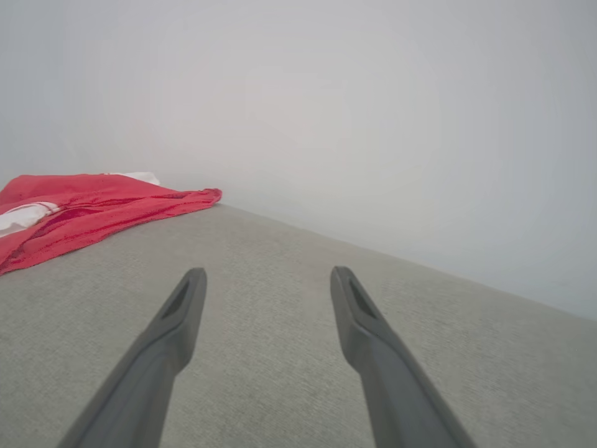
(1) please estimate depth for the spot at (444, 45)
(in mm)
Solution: Close to 437 mm.
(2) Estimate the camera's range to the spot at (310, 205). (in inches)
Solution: About 24.4 in.
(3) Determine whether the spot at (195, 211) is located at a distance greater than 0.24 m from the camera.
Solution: Yes.
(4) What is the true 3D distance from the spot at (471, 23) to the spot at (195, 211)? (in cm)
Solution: Straight line: 46.1 cm.
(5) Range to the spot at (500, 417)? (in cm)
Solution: Close to 25.1 cm.
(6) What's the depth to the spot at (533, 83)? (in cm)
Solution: About 42.6 cm.
